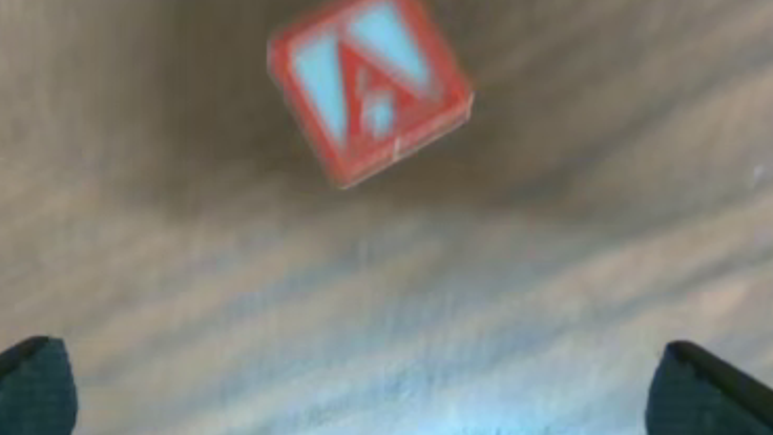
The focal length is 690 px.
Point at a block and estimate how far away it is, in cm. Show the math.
Location: (362, 66)
Edge pixels: (298, 118), (443, 37)
Size in pixels = √((443 - 298)² + (118 - 37)²) = 166 px
True size ≈ 3.1 cm
Depth = focal length × true size / size in pixels = 690 × 3.1 / 166 = 12.9 cm
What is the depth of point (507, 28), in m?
0.156
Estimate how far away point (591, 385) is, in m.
0.152
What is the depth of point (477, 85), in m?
0.156
